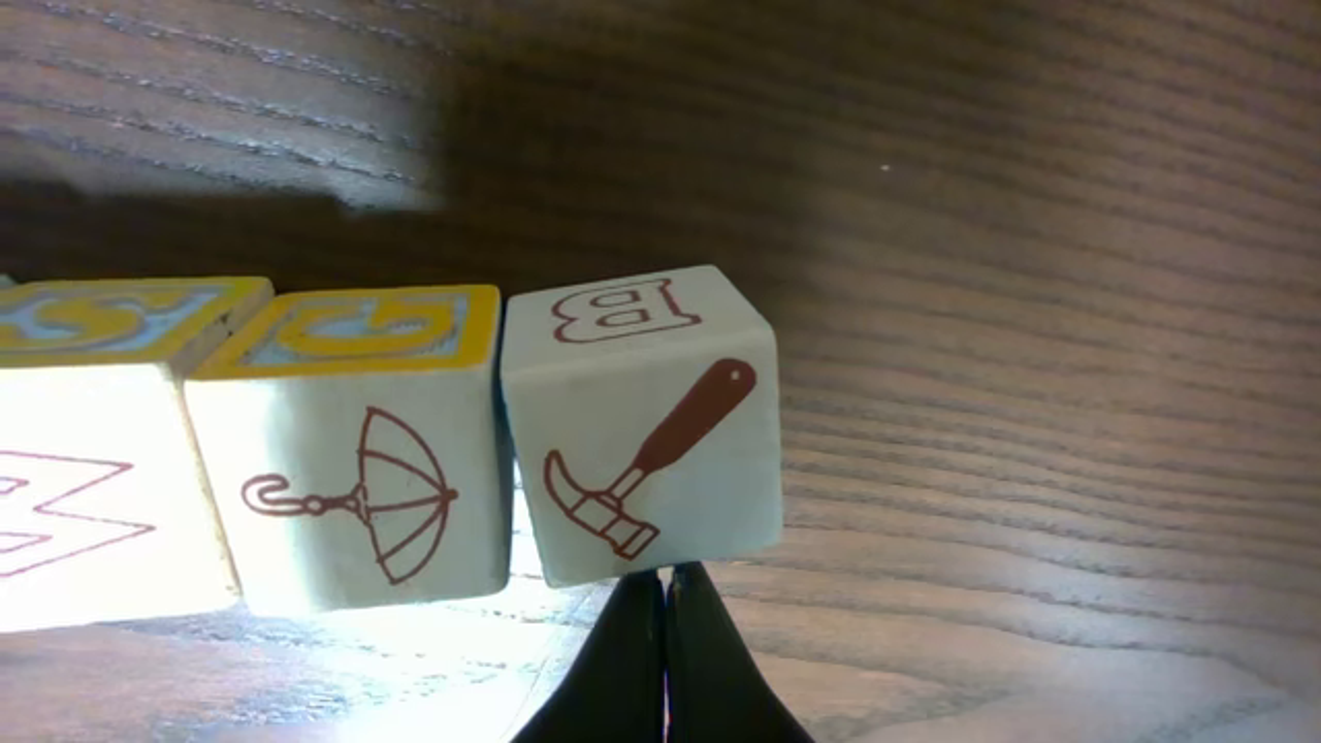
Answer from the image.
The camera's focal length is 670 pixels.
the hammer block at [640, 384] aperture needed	2.9 cm
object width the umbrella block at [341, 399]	3.0 cm
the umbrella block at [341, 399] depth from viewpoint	6.8 cm
